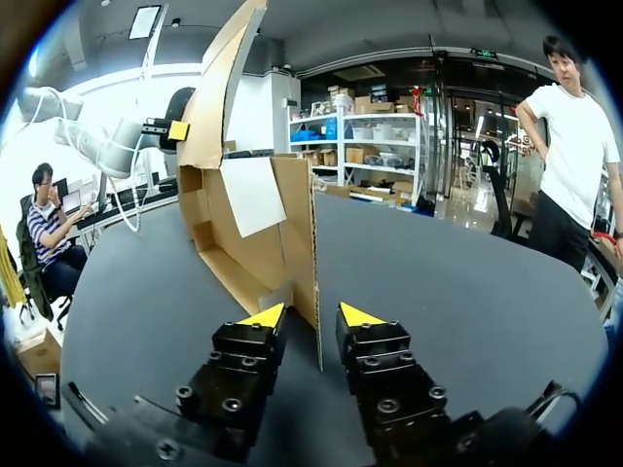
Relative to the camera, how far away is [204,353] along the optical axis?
0.128 m

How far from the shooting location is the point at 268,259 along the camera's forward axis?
0.622 feet

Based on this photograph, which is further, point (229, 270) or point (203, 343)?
point (229, 270)

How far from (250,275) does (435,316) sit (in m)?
0.208

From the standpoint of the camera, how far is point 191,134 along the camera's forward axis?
172 millimetres

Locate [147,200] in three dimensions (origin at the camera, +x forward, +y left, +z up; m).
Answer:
(0.997, 1.082, 0.215)

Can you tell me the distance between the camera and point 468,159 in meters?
3.933

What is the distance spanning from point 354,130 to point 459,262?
2.815 metres

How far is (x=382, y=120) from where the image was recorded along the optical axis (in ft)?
7.512

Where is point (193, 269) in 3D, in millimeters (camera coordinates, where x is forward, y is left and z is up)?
(245, 166, -48)

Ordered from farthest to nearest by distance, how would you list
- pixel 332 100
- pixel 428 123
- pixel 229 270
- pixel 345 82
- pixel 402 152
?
pixel 345 82 → pixel 332 100 → pixel 402 152 → pixel 428 123 → pixel 229 270

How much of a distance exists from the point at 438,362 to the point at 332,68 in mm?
4020

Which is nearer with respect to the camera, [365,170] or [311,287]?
[311,287]

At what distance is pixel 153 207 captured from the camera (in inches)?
40.75

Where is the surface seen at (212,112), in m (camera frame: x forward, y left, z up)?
(0.123, 0.077, 0.093)

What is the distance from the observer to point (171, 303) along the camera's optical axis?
17.7 cm

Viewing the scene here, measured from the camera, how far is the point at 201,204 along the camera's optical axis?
29.4cm

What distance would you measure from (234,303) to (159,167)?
127.50 inches

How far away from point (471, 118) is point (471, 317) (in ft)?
18.878

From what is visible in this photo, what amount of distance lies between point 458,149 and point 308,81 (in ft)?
13.195

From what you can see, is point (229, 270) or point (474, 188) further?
point (474, 188)

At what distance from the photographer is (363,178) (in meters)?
3.141

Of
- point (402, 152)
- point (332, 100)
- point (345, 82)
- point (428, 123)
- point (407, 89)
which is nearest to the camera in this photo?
point (428, 123)
